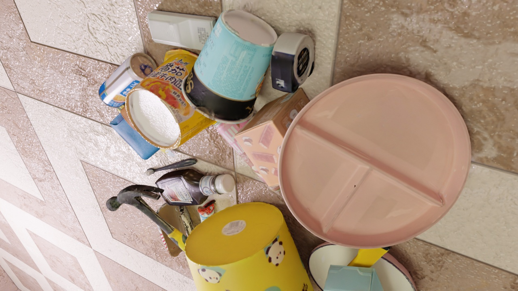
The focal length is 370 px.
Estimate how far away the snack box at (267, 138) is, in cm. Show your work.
Opposite edges: (302, 88), (267, 185)
Actual size across the view ≈ 14.7 cm
Size in the image = √((302 - 267)² + (185 - 88)²) = 103 px
Distance from the camera = focal length × actual size / size in the image = 370 × 14.7 / 103 = 52.8 cm
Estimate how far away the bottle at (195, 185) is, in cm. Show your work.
Opposite edges: (156, 186), (235, 186)
Actual size across the view ≈ 16.0 cm
Size in the image = 235 - 156 = 79 px
Distance from the camera = focal length × actual size / size in the image = 370 × 16.0 / 79 = 74.9 cm
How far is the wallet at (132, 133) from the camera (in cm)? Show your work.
Opposite edges: (116, 116), (151, 156)
Actual size across the view ≈ 10.2 cm
Size in the image = √((151 - 116)² + (156 - 116)²) = 53 px
Distance from the camera = focal length × actual size / size in the image = 370 × 10.2 / 53 = 71.2 cm
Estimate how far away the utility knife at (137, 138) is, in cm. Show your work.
Opposite edges: (117, 115), (151, 156)
Actual size across the view ≈ 10.9 cm
Size in the image = √((151 - 117)² + (156 - 115)²) = 53 px
Distance from the camera = focal length × actual size / size in the image = 370 × 10.9 / 53 = 76.1 cm
